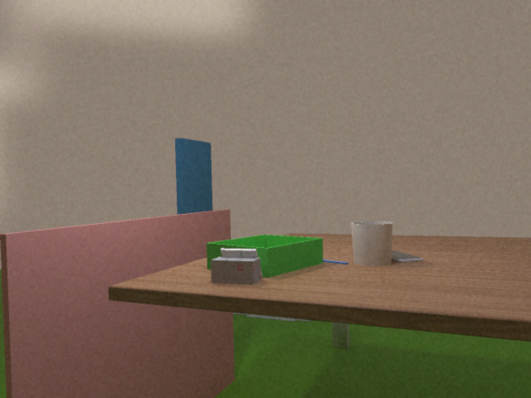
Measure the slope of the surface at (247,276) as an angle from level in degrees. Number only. 90
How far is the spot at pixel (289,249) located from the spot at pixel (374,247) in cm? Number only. 21.1
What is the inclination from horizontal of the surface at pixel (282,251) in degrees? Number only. 90
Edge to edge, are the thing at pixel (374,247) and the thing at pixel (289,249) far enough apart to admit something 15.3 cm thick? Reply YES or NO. NO
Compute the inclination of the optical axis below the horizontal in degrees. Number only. 1
